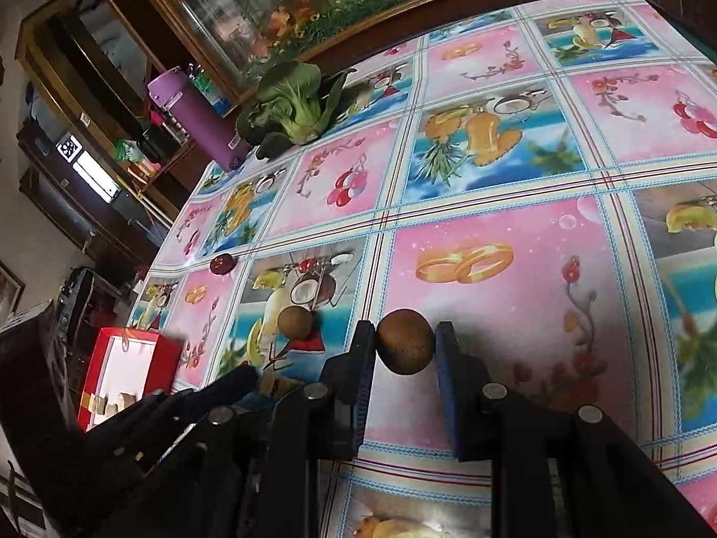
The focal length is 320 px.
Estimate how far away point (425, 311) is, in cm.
16.0
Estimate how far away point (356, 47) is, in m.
1.01
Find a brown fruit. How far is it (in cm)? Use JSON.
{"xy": [406, 335], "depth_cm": 11.1}
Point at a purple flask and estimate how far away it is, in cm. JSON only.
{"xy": [174, 92], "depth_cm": 35.3}
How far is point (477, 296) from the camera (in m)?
0.15
